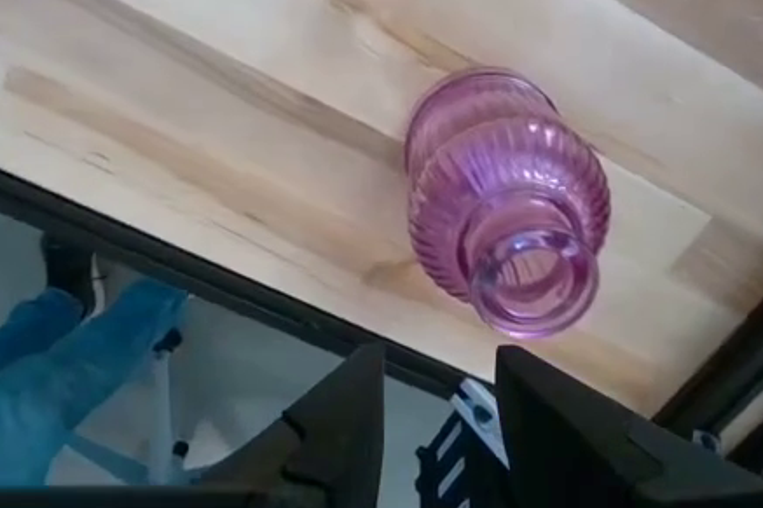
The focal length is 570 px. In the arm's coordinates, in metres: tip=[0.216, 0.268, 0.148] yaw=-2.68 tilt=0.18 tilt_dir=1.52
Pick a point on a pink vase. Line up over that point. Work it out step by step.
Pink vase: at (507, 178)
Spot straight below the gripper: (450, 242)
Error right in the image ≈ 0.015 m
Error up in the image ≈ 0.015 m
Image right, in the arm's axes = (cos(yaw), sin(yaw)) = (cos(-2.68), sin(-2.68)) = (-0.895, -0.445)
Image up, in the arm's axes = (-sin(yaw), cos(yaw)) = (0.445, -0.895)
Move = error right × image right + error up × image up = 0.015 × (-0.895, -0.445) + 0.015 × (0.445, -0.895) = (-0.007, -0.020) m
Target = tip + move = (0.216, 0.268) + (-0.007, -0.020) = (0.209, 0.248) m
Length of the move = √((-0.007)² + (-0.020)²) = 0.021 m
Lined up to begin with (within 0.02 m)? 0.021 ≥ 0.02, so no
